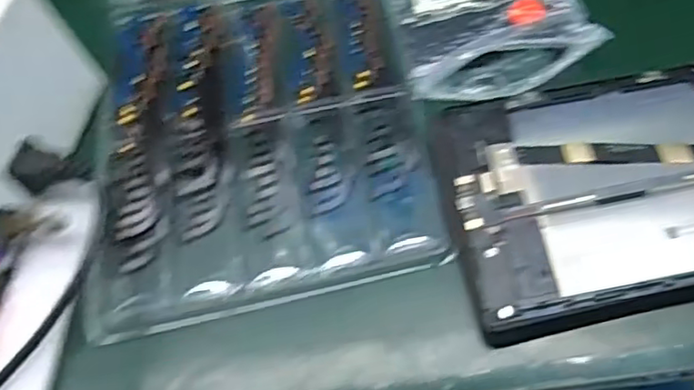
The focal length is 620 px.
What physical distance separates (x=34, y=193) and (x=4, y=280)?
0.06 m

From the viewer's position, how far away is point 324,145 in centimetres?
43.8

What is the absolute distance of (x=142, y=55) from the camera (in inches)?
19.27

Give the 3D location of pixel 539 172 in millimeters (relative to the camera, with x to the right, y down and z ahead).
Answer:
(122, -14, 376)

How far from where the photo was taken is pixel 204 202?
0.43 meters

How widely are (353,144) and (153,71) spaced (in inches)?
6.56

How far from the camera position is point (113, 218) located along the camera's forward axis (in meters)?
0.42

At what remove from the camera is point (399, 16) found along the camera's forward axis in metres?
0.48

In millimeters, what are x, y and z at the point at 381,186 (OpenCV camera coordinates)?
(24, -6, 413)

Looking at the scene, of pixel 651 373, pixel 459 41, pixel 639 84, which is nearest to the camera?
pixel 651 373

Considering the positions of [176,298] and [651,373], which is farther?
[176,298]

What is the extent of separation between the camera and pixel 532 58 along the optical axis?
43.7 centimetres

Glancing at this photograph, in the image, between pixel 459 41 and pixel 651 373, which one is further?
pixel 459 41

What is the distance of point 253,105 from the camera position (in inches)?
18.23

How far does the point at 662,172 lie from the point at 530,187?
84 millimetres

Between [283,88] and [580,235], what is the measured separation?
24.2cm

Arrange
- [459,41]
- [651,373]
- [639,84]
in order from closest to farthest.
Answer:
[651,373], [639,84], [459,41]

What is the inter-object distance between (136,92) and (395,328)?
0.26 meters

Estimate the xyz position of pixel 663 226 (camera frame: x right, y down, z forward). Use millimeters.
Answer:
(189, 20, 347)

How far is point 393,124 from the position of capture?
435mm

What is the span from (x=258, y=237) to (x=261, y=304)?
0.05 m

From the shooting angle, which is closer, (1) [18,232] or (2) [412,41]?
(1) [18,232]

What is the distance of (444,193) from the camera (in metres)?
0.38
